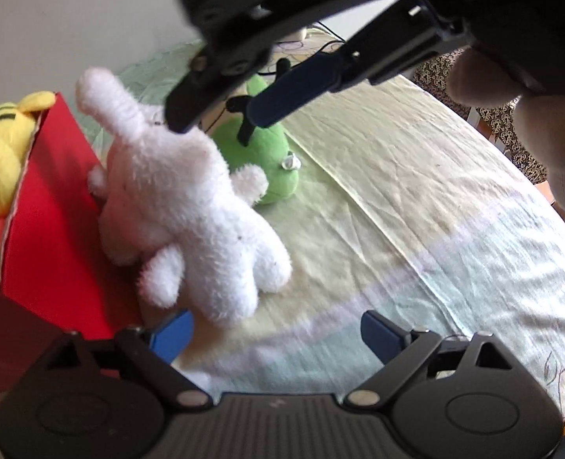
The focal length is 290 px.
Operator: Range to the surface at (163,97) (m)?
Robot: 0.375 m
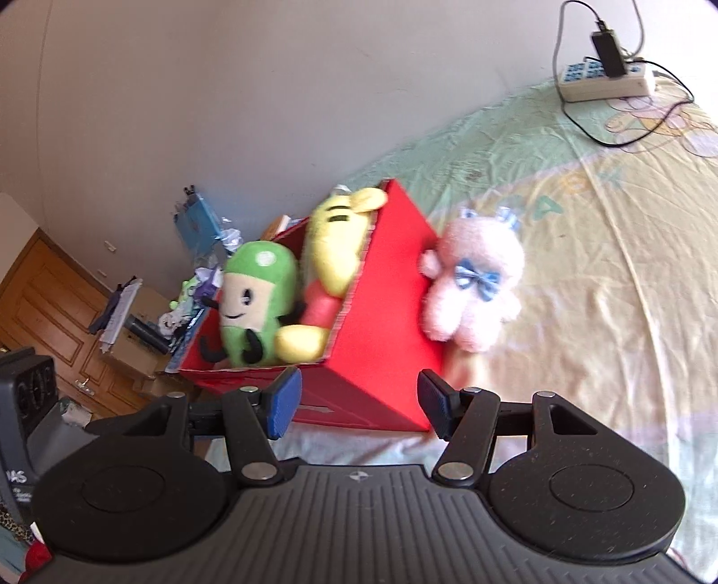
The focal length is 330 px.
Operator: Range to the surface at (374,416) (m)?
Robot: 0.263 m
